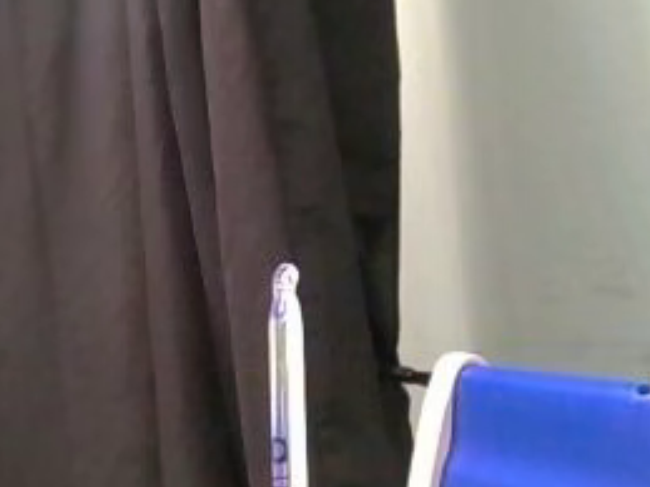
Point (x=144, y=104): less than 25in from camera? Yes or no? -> No
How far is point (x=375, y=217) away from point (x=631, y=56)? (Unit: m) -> 0.343
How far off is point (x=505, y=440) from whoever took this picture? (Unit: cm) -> 44.8
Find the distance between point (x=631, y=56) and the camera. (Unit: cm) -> 94.3
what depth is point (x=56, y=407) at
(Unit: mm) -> 1099
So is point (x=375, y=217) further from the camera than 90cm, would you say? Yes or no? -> Yes
